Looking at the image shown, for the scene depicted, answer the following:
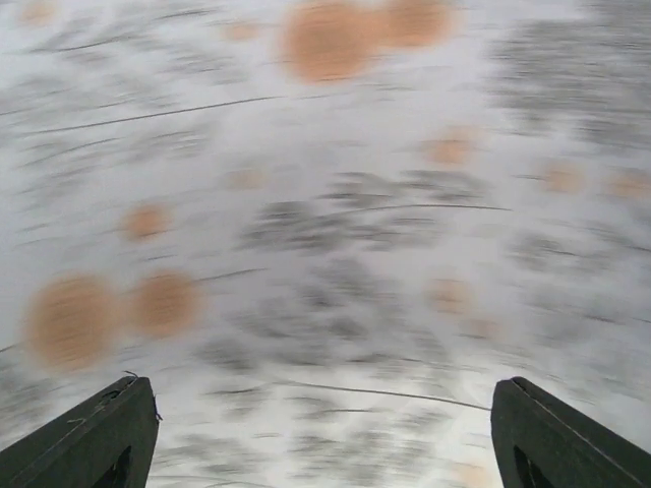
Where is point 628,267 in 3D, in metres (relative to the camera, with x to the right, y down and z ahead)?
(0.121, 0.010, 0.177)

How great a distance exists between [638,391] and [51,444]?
192 mm

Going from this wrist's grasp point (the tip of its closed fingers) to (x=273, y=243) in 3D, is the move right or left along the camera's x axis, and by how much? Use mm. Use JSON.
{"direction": "left", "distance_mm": 23}

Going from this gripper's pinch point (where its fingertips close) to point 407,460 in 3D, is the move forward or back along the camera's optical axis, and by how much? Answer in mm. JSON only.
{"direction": "forward", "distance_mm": 72}

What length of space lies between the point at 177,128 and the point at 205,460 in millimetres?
145

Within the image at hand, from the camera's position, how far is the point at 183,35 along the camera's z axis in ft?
0.71

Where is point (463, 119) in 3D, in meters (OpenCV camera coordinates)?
(0.061, -0.055, 0.196)

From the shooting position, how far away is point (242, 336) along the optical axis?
0.596 feet

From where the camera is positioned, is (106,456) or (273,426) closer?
(106,456)

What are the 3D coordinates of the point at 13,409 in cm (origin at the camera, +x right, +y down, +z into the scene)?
(-13.1, 6.9, 18.1)

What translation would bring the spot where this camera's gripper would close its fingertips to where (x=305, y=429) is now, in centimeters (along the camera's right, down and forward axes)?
(-0.8, 3.8, 7.7)

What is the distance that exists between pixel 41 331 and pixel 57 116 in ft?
0.34

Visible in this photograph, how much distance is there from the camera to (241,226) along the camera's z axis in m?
0.19

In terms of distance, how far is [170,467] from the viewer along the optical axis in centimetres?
17.2

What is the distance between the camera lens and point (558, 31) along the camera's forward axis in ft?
0.66

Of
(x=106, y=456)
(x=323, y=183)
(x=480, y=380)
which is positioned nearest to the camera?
(x=106, y=456)

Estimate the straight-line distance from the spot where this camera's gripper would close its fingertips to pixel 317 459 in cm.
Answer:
8.9

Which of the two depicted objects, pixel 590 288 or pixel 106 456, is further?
pixel 590 288

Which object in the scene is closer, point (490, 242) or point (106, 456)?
point (106, 456)

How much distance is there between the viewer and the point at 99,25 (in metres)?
0.22

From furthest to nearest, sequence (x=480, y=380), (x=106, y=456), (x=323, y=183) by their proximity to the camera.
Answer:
(x=323, y=183) → (x=480, y=380) → (x=106, y=456)

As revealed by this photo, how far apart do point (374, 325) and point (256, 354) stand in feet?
0.16

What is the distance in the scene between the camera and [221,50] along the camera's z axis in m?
0.21

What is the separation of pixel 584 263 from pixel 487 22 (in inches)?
4.66

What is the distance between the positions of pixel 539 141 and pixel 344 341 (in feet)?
0.39

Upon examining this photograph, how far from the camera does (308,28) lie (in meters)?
0.21

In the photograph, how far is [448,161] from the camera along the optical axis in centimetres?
19.2
